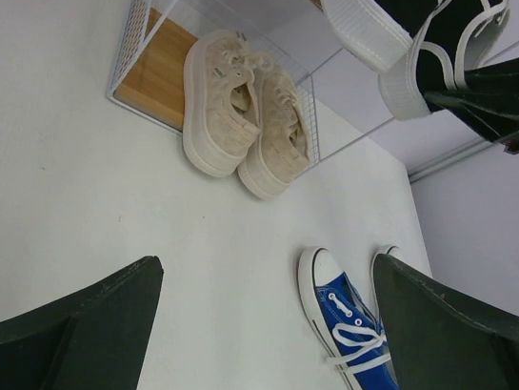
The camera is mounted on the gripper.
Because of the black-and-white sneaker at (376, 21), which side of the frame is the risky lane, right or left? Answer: Right
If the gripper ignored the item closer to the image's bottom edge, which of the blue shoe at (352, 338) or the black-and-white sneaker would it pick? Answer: The black-and-white sneaker
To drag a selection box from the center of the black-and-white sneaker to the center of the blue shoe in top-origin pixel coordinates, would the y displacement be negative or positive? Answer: Positive
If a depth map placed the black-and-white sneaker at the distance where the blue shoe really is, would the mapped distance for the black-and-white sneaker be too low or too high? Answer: Too high
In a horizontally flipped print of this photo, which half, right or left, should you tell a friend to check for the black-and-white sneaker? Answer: Left
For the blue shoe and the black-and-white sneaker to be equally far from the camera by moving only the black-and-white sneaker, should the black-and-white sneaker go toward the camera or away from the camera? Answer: Away from the camera
